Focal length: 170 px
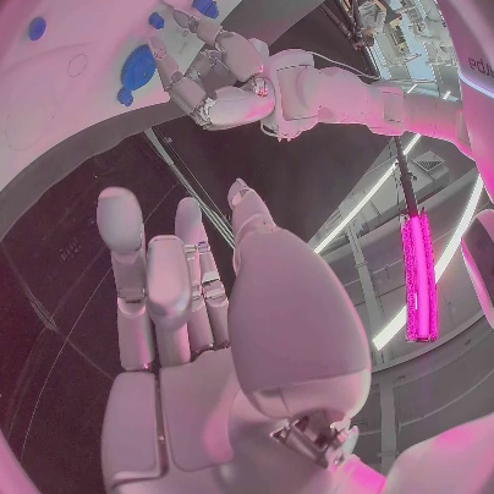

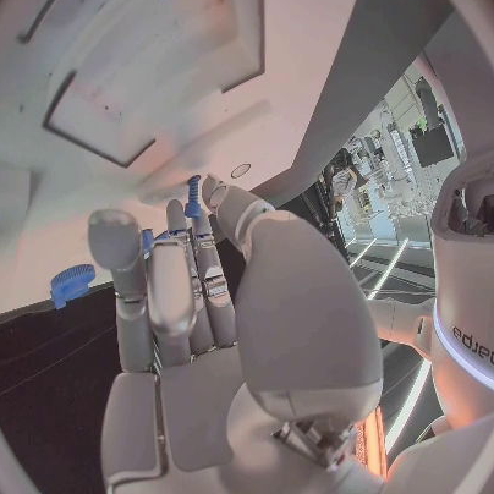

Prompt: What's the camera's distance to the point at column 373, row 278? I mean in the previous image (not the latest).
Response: 2.2 metres

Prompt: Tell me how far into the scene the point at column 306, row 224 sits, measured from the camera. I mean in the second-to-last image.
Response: 1.2 metres

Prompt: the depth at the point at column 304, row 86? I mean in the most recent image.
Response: 0.1 metres

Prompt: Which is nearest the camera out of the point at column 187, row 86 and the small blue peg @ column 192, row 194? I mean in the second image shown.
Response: The point at column 187, row 86

